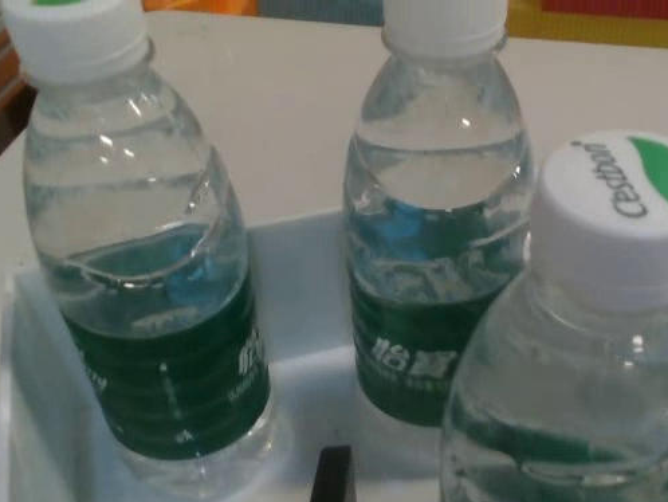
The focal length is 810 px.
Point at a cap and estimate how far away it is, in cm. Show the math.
Position in the image: (629, 202)
Edges: (601, 310), (645, 135)
Apparent size = sqrt((645 - 601)^2 + (310 - 135)^2) = 180 px
True size: about 3.3 cm
Distance = focal length * true size / apparent size = 810 * 3.3 / 180 = 14.8 cm
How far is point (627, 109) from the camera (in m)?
0.52
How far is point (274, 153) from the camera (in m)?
0.49
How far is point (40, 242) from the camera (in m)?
0.23
